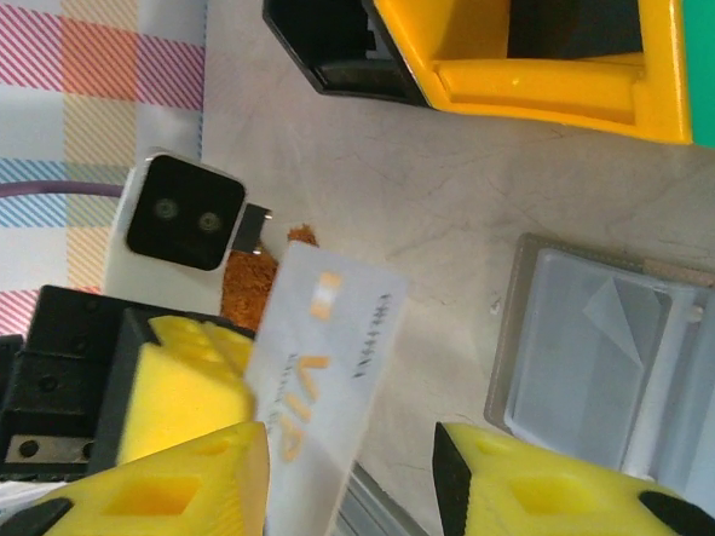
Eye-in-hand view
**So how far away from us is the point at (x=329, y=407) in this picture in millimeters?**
101 mm.

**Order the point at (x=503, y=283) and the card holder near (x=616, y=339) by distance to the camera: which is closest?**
The card holder near (x=616, y=339).

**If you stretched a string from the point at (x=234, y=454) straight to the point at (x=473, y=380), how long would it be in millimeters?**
218 mm.

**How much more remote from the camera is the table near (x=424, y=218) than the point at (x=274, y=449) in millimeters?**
186 mm.

